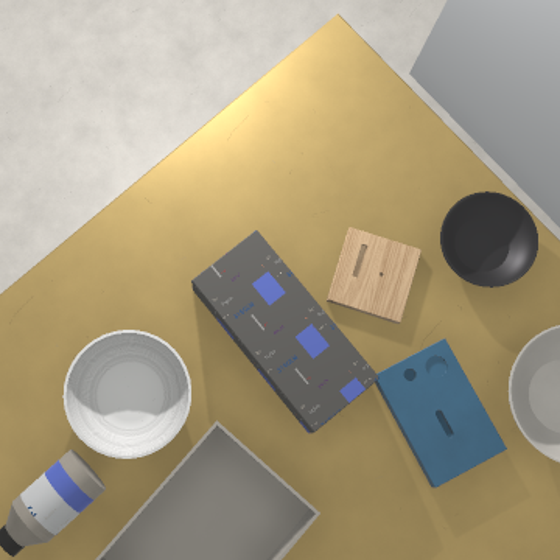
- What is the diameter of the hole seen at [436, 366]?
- Approximately 1 inch
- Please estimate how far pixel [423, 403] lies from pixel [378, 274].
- Approximately 6 inches
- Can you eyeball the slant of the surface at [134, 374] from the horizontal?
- Approximately 0 deg
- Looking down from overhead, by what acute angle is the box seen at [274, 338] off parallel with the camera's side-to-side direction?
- Approximately 51 deg
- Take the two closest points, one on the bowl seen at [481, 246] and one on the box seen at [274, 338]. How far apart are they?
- Approximately 6 inches
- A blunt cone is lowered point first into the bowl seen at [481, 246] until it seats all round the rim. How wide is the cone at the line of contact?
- Approximately 4 inches
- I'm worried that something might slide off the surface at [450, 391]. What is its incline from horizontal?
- Approximately 0 deg
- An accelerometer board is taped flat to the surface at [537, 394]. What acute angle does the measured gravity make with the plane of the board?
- Approximately 89 deg
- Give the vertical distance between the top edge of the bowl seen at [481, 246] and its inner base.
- Approximately 1 inch
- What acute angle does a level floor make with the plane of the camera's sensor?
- Approximately 12 deg
